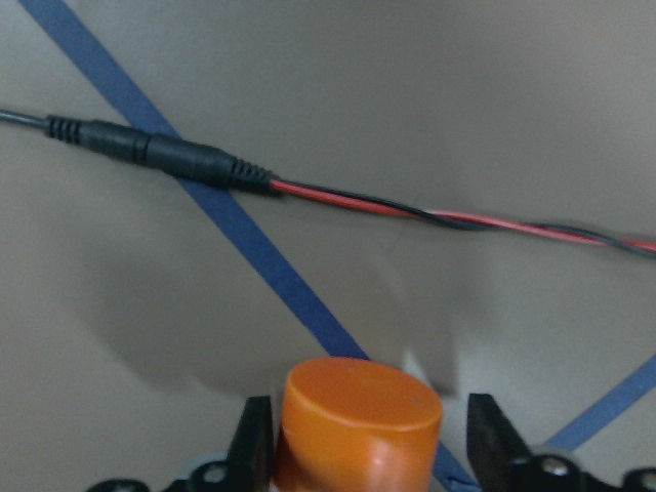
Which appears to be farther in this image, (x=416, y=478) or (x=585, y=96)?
(x=585, y=96)

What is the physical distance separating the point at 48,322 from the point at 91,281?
20 millimetres

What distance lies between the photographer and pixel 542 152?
0.158 meters

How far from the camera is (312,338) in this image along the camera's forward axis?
163 millimetres

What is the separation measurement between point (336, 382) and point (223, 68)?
10.2 centimetres

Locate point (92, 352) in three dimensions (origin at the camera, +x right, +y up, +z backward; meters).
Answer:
(-0.080, -0.035, -0.159)

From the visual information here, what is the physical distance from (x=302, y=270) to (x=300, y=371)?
3.4cm

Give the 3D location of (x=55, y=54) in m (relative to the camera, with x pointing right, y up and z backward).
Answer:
(-0.084, 0.059, -0.144)

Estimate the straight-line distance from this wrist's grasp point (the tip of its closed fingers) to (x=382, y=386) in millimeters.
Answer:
25

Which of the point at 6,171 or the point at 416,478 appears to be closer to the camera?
the point at 416,478

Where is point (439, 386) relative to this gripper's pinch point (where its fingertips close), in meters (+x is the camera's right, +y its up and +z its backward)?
(0.026, 0.008, -0.008)

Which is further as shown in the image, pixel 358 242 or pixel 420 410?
pixel 358 242

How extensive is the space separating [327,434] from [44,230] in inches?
4.35

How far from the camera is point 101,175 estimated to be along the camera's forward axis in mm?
151

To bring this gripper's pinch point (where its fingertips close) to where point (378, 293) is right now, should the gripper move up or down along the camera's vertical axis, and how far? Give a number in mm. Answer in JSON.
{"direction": "up", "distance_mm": 42}

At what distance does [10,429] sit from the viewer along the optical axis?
0.162m

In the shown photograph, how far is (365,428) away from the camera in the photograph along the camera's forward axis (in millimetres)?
119

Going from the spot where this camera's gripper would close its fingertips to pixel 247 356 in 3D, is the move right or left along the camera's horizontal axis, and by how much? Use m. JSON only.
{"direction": "left", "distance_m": 0.041}

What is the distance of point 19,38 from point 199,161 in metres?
0.066

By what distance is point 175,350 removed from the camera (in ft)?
0.527

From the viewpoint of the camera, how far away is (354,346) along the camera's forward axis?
16.4cm

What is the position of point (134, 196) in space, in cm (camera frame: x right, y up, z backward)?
(-6.3, 1.7, -15.3)

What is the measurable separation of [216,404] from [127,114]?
3.94 inches

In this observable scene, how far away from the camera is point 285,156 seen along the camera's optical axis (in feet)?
0.502

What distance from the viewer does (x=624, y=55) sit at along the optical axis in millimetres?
155
